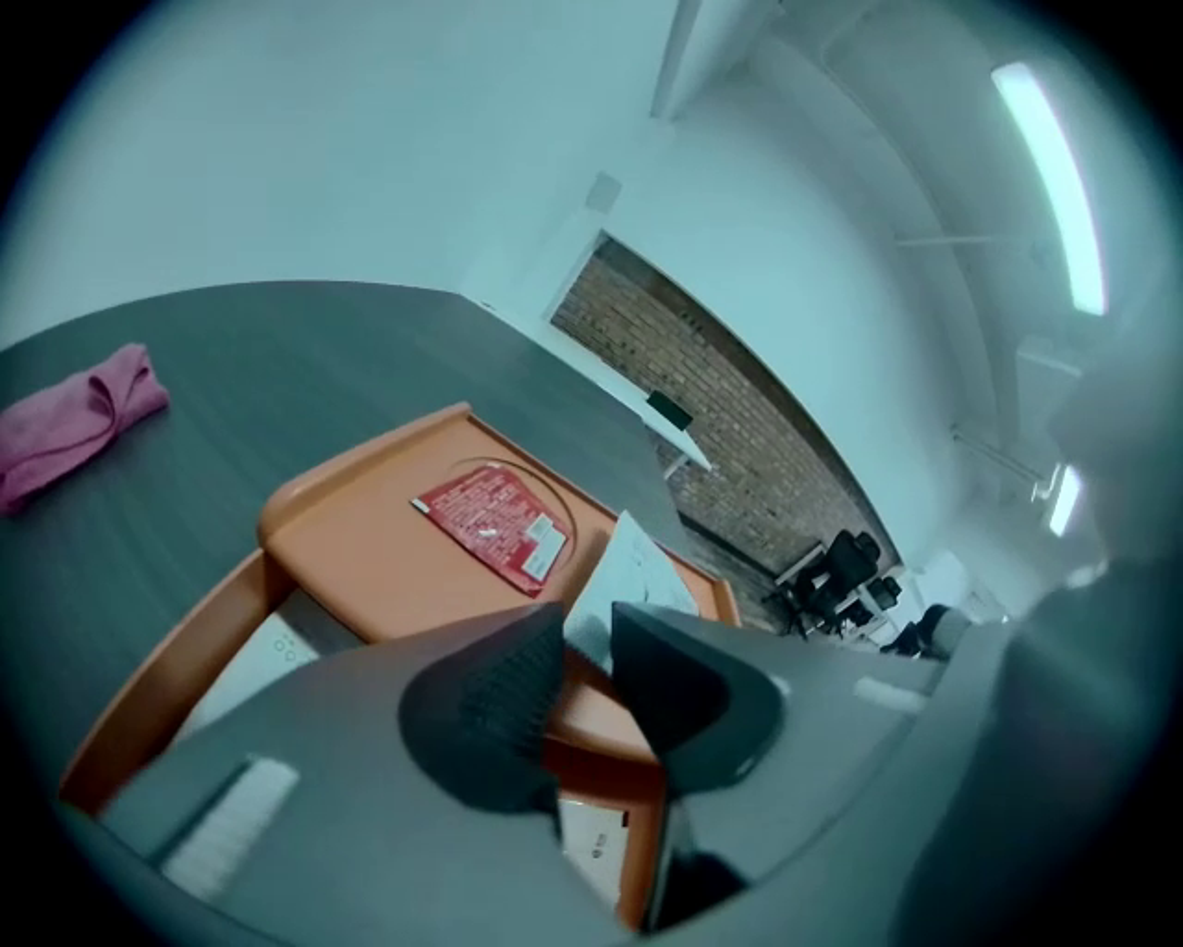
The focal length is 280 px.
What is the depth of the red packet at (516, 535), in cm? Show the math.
Physical span ≈ 6.5 cm
Opposite edges: (454, 481), (553, 567)
Span in the image = √((553 − 454)² + (567 − 481)²) = 131 px
Distance from the camera = focal length × physical span ÷ span in the image = 280 × 6.5 ÷ 131 = 13.9 cm
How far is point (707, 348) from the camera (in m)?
1.651
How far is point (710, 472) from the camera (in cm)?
207.5
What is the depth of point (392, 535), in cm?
9.4
